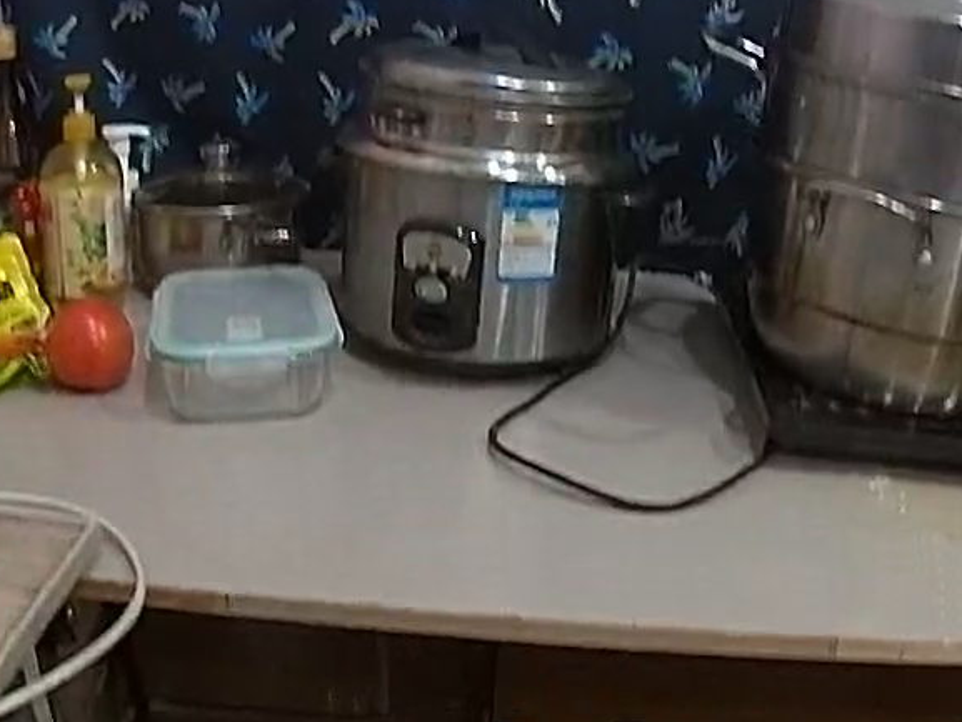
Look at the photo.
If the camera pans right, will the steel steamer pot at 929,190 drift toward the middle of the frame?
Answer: yes
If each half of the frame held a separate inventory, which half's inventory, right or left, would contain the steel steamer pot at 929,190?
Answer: right
